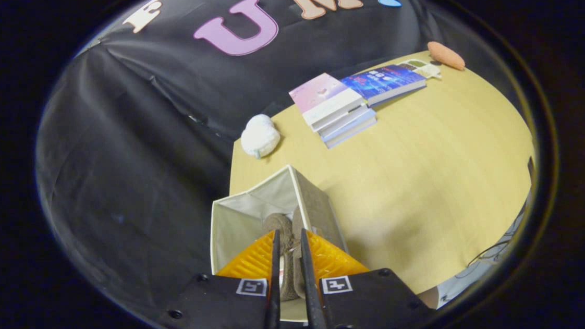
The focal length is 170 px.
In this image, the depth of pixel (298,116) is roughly 25 inches.
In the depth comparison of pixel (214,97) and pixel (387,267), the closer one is pixel (387,267).
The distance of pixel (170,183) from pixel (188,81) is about 21 inches.
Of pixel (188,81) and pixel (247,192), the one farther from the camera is pixel (188,81).
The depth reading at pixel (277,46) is 22 inches.
